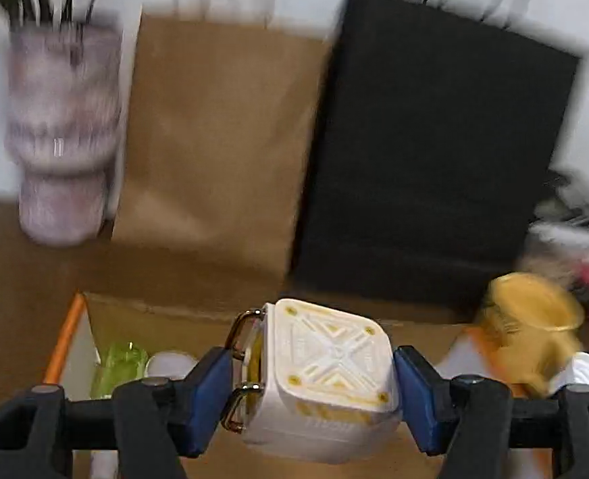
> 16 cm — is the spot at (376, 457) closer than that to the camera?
nope
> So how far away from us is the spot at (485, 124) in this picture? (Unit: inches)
19 in
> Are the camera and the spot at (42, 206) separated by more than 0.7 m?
nope
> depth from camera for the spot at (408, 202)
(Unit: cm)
52 cm
